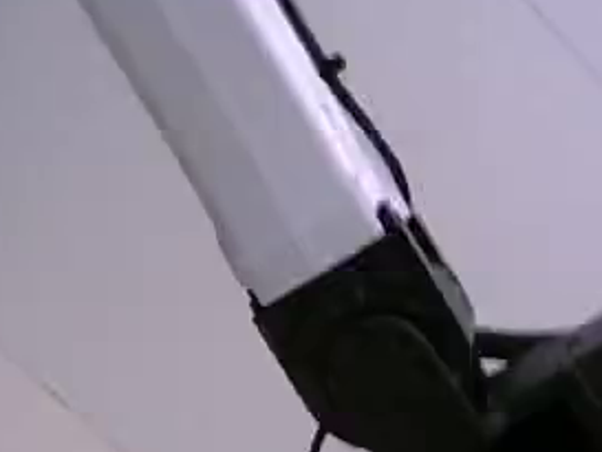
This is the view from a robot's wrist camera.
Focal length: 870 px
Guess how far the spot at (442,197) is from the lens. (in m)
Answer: 0.850 m
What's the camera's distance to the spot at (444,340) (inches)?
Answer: 10.6 in
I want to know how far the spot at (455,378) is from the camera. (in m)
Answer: 0.267 m
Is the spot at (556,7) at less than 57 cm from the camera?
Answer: no
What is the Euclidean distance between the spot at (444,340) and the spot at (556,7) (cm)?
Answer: 61.2 cm
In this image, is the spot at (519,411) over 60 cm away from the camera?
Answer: no
